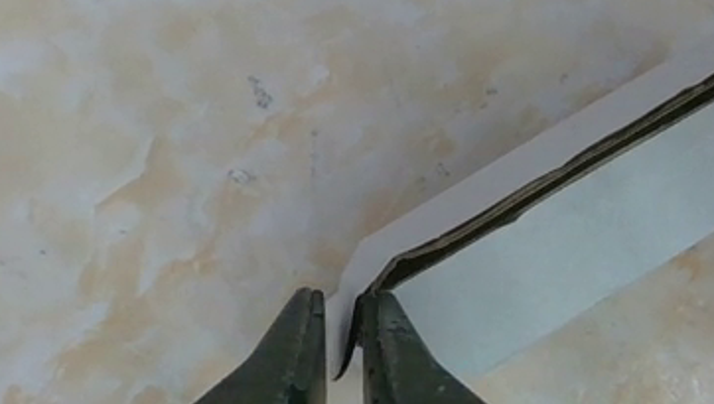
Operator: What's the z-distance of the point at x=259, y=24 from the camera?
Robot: 10.0 inches.
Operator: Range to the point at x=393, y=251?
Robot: 6.3 inches.
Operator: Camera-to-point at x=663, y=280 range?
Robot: 9.6 inches.
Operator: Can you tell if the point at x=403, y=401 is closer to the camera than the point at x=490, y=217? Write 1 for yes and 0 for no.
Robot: 1
